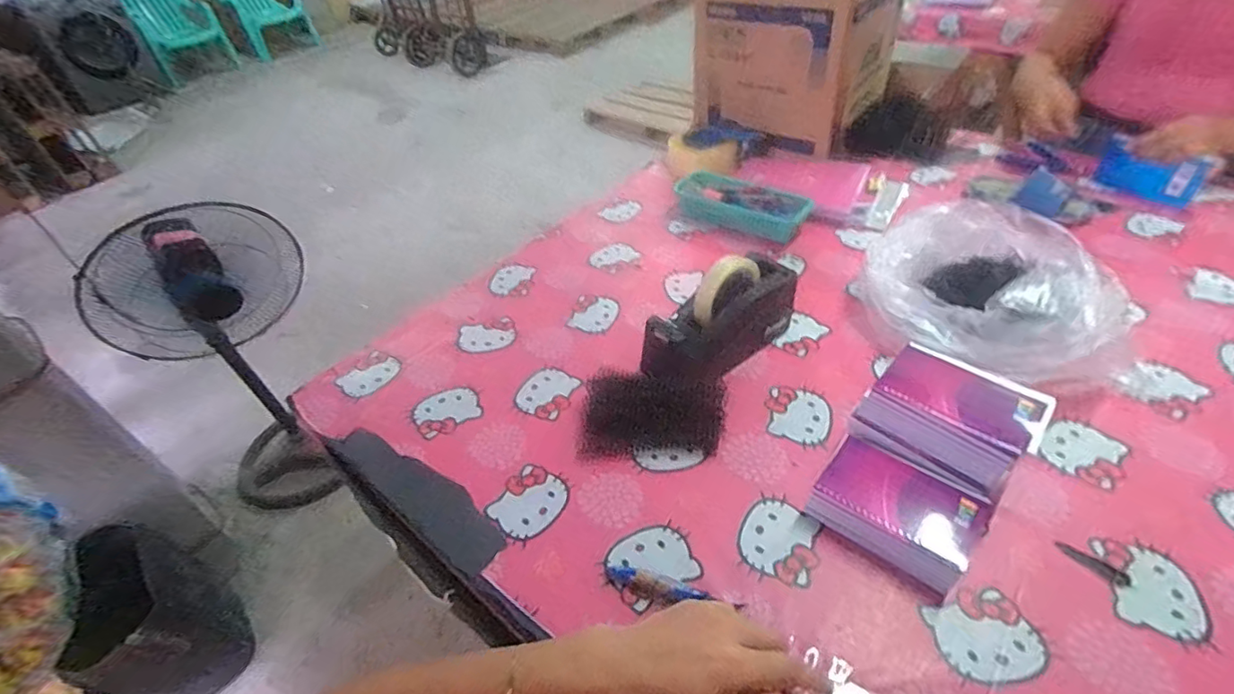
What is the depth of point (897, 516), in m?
0.49
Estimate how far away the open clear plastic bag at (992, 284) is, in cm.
65.5
